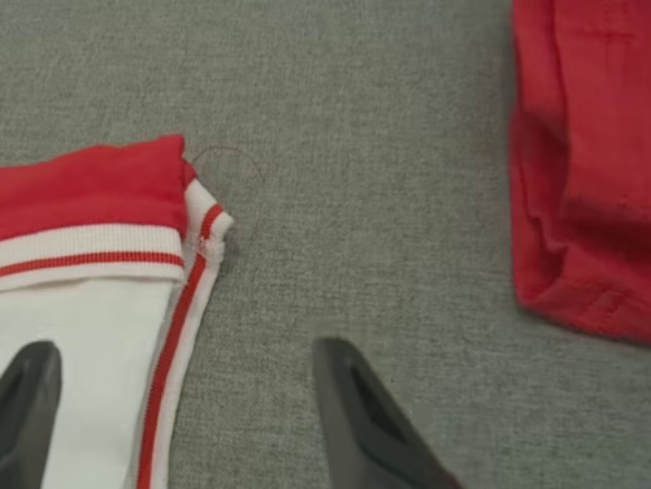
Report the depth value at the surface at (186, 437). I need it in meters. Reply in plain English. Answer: 0.152 metres, roughly.
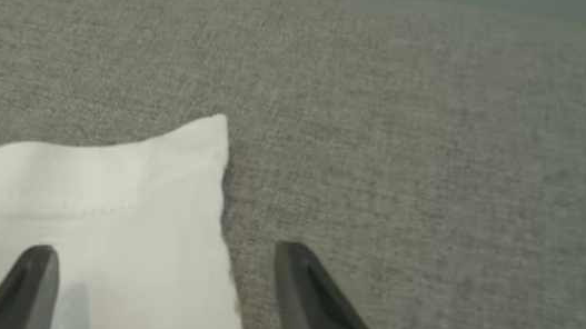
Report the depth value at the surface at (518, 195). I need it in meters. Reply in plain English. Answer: 0.130 metres, roughly.
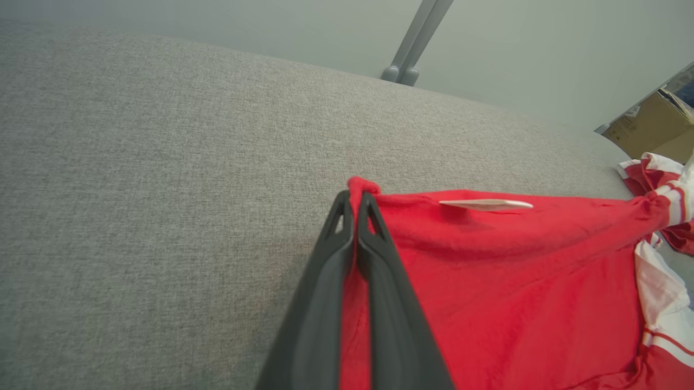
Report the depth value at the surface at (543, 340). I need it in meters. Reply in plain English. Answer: 0.172 metres, roughly.
